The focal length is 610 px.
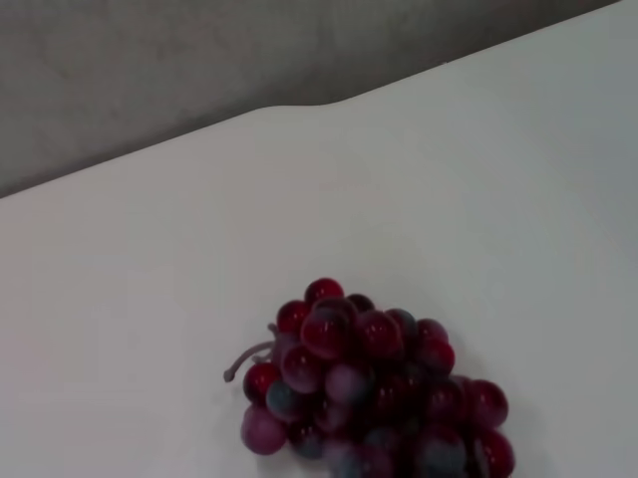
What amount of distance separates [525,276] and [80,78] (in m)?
0.26

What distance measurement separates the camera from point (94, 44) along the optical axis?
0.34m

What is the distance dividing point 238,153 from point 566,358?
206 mm

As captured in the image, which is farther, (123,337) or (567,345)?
(123,337)

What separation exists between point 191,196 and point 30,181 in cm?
12.5

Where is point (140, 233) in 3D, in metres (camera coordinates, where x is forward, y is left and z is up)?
(0.323, 0.091, 0.004)

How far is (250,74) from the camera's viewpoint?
15.00 inches

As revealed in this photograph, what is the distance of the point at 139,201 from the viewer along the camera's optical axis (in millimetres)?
340

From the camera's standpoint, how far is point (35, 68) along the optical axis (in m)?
0.34

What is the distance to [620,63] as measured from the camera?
343 mm

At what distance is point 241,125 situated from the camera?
1.213ft

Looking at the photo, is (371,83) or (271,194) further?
(371,83)

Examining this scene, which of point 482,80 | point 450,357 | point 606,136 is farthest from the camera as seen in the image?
point 482,80

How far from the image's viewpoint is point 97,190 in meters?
0.35

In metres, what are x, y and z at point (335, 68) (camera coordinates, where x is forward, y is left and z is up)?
(0.399, -0.015, 0.114)

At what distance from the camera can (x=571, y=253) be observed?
26.5 cm

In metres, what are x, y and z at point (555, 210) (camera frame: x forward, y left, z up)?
(0.282, -0.112, 0.014)

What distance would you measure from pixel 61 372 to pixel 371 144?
193 millimetres

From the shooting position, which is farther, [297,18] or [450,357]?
[297,18]

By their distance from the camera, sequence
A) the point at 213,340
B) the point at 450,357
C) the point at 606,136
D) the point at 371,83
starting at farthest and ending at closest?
the point at 371,83
the point at 606,136
the point at 213,340
the point at 450,357

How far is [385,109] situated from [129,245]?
0.536 ft

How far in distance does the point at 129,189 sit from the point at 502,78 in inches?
8.83

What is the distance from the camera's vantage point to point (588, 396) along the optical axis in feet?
0.73
